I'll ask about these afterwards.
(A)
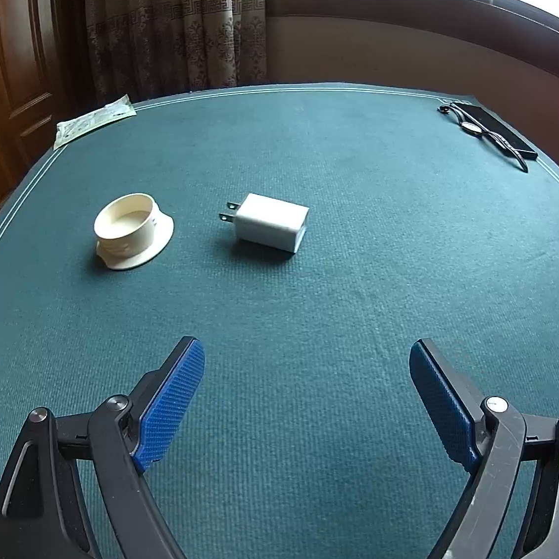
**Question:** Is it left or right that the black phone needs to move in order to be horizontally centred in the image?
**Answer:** Left.

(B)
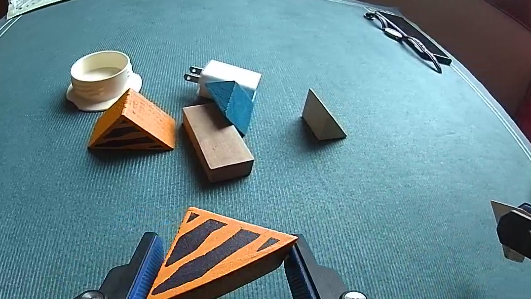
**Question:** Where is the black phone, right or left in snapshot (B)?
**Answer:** Right.

